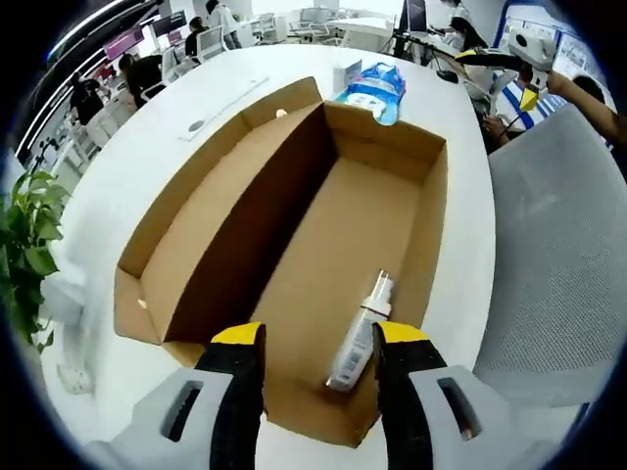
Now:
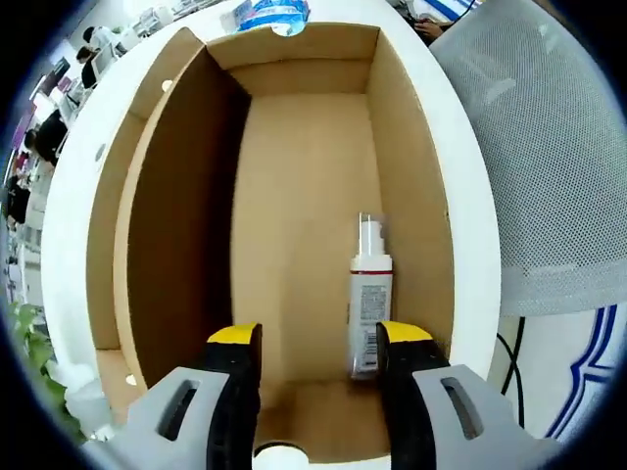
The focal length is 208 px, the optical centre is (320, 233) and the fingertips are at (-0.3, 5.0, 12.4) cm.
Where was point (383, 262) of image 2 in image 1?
[384, 308]
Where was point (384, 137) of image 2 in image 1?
[419, 224]
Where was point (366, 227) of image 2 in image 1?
[383, 281]
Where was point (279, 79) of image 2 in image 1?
[365, 151]
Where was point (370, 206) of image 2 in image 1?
[391, 268]
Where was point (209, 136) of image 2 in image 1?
[301, 172]
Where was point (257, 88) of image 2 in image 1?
[346, 151]
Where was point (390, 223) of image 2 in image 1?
[399, 285]
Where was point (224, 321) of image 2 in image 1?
[241, 318]
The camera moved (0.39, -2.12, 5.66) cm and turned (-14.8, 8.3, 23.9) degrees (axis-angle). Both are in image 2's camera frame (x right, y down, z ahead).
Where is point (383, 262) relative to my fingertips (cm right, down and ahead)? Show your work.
Match in image 1: (384, 308)
Lens distortion: small
Without the rotation = (384, 308) rotated by (14.8, -8.3, -23.9) degrees = (363, 228)
Parallax in y = 228 - 262 = -34 px
Pixels from centre = 228 - 233 = -5 px
Depth = (focal length * move down - pixels from centre * move ahead) / parallax = (208 * (-2.12) - (-5) * 5.66) / (-34) = (-440.96 - (-28.3)) / (-34) = -412.66 / (-34) = 12.1 cm
Right of the camera ≈ 3.8 cm
Down from the camera ≈ 1.8 cm
From the fingertips = (right, down, depth) - fingertips = (3.8, 1.8, 12.1) - (-0.3, 5.0, 12.4) = (4.1, -3.2, -0.3) cm
Would the fingertips close on that exact spot? no
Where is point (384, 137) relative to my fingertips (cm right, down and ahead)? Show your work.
Match in image 1: (419, 224)
Lens distortion: too large to triangulate
Estimated depth ≈ 14.5 cm
Right of the camera ≈ 5.0 cm
Down from the camera ≈ -7.5 cm
From the fingertips = (right, down, depth) - fingertips = (5.0, -7.5, 14.5) - (-0.3, 5.0, 12.4) = (5.3, -12.5, 2.1) cm
Would the fingertips close on that exact spot? no
